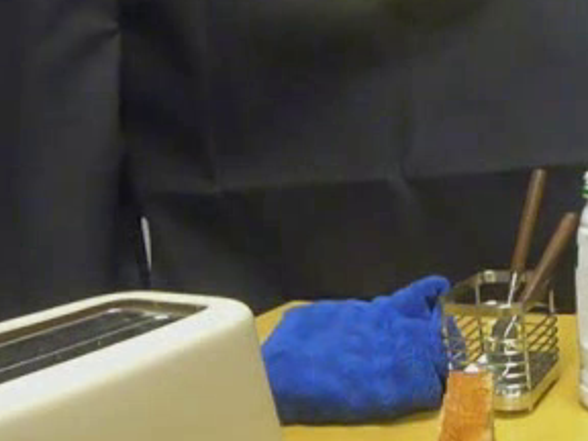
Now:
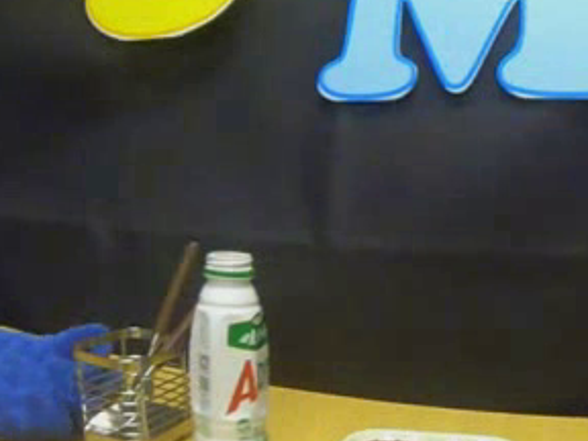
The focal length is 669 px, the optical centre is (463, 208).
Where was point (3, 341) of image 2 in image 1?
[331, 313]
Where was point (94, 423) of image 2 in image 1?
[466, 382]
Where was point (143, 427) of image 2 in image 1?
[525, 377]
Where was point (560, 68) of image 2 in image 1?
out of view
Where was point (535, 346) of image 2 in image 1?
out of view
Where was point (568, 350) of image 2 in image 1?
out of view
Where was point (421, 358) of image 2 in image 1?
out of view
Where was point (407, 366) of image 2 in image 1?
out of view
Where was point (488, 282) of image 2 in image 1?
out of view
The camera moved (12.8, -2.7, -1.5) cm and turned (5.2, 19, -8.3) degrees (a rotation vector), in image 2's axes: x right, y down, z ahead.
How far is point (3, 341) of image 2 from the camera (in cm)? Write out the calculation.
In image 1: (331, 313)
Lens distortion: too large to triangulate
Depth by eye ≈ 53.4 cm
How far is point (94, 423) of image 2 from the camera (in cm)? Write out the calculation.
In image 1: (466, 382)
Lens distortion: too large to triangulate
Depth by eye ≈ 48.9 cm
